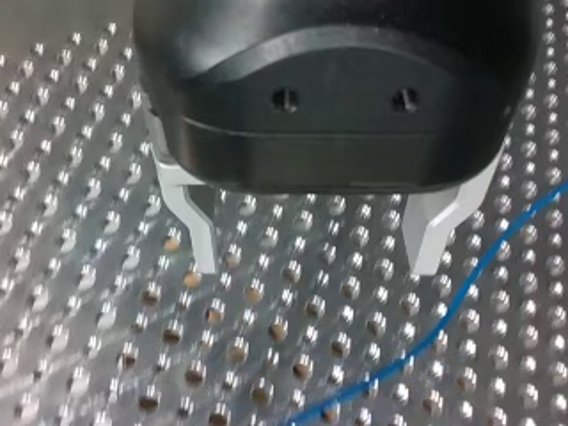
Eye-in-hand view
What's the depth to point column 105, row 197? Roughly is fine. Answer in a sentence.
The depth of point column 105, row 197 is 0.25 meters.

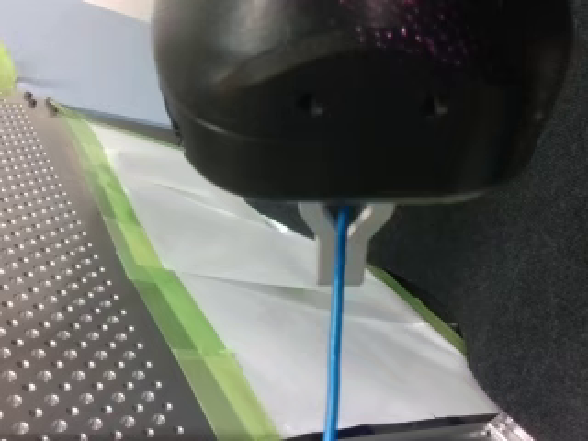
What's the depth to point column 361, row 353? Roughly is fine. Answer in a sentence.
The depth of point column 361, row 353 is 0.56 meters.

